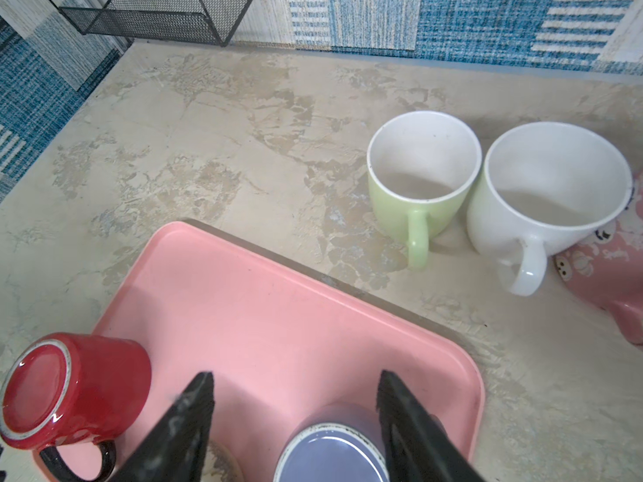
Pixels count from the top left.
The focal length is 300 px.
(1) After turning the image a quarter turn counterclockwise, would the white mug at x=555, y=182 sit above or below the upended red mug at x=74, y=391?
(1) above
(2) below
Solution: 1
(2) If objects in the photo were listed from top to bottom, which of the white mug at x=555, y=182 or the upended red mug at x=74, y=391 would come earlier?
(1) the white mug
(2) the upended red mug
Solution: 1
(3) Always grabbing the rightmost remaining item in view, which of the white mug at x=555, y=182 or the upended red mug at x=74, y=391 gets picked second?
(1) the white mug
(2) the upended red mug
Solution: 2
